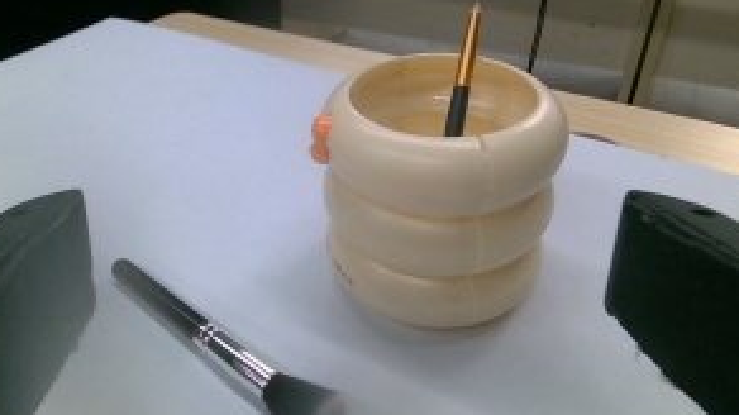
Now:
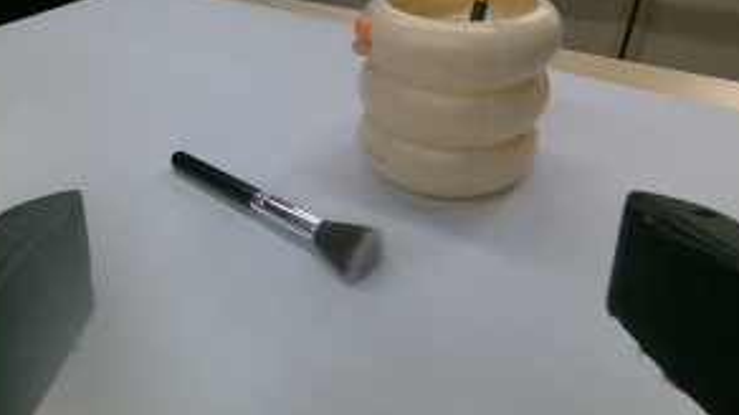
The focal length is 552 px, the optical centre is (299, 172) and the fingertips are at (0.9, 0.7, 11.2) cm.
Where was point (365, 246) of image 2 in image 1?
out of view
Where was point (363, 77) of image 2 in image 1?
[327, 184]
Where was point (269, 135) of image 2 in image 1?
[231, 229]
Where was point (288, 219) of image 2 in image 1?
[235, 367]
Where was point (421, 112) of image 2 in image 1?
[394, 235]
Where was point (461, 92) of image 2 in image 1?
[441, 218]
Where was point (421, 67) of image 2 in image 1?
[390, 187]
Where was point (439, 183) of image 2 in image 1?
[418, 313]
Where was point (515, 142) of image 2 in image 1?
[511, 267]
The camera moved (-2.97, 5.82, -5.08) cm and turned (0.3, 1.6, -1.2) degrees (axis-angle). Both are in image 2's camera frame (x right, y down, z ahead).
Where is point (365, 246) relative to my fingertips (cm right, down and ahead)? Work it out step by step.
Same point in image 1: out of view, so can't triangulate
Estimated depth ≈ 25.4 cm
Right of the camera = (x − centre x) × depth ÷ focal length = (365 − 299) × 25.4 ÷ 552 = 3.0 cm
Down from the camera = (y − centre y) × depth ÷ focal length = (246 − 172) × 25.4 ÷ 552 = 3.4 cm
Offset = (right, down, depth) − fingertips = (3.0, 3.4, 25.4) − (0.9, 0.7, 11.2) = (2.1, 2.7, 14.2) cm
Between the fingers? no
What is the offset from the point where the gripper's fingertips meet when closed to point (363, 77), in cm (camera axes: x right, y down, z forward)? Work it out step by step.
Same point in image 1: (327, 184)
Lens distortion: small
Corrected for the turn = (327, 184) rotated by (-0.3, -1.6, 1.2) degrees = (311, 187)
Disparity in y = 187 − 77 = 110 px
Pixels from centre = 187 − 172 = 15 px
Depth = (focal length × move down − pixels from centre × move ahead) ÷ disparity = (552 × 5.82 − 15 × (-5.08)) ÷ 110 = (3212.64 − (-76.2)) ÷ 110 = 3288.84 ÷ 110 = 29.9 cm
Right of the camera = (x − centre x) × depth ÷ focal length = (363 − 299) × 29.9 ÷ 552 = 3.5 cm
Down from the camera = (y − centre y) × depth ÷ focal length = (77 − 172) × 29.9 ÷ 552 = -5.1 cm
Offset = (right, down, depth) − fingertips = (3.5, -5.1, 29.9) − (0.9, 0.7, 11.2) = (2.6, -5.8, 18.7) cm
Between the fingers? no
